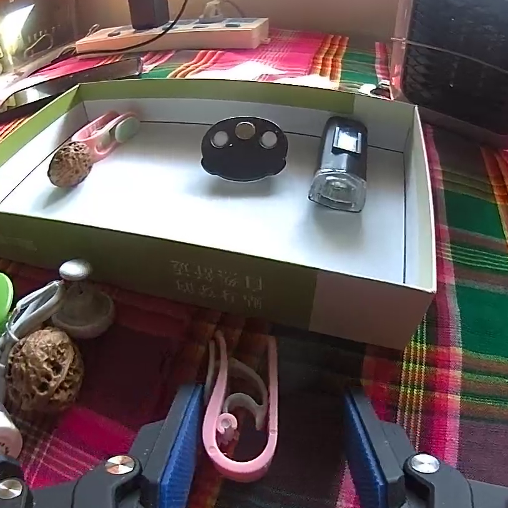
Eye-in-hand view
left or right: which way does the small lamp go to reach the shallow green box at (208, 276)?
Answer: left
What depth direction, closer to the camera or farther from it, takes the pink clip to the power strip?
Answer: farther
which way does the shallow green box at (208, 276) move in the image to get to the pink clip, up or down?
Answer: down
